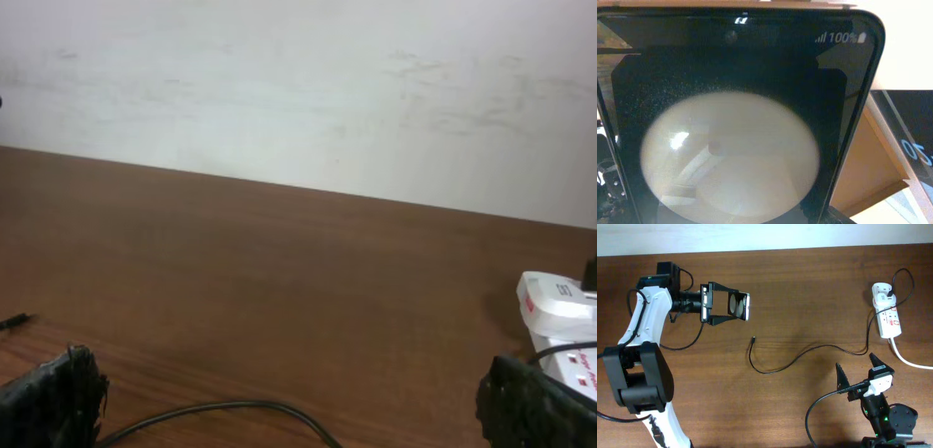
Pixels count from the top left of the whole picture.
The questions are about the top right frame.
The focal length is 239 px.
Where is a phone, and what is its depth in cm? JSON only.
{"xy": [732, 147], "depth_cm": 7.1}
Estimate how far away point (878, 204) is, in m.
0.96
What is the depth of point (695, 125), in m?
0.07
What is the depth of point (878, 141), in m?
0.97
